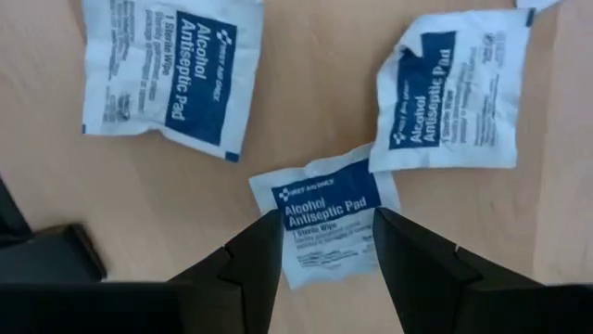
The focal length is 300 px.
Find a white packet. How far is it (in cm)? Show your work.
Pixel: (173, 47)
Edges: (87, 79), (253, 80)
Size in pixels = √((253 − 87)² + (80 − 79)²) = 166 px
Real size ≈ 4.6 cm
Depth = focal length × real size / size in pixels = 300 × 4.6 / 166 = 8.3 cm
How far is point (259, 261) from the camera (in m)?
0.070
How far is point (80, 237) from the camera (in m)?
0.104
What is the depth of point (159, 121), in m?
0.088
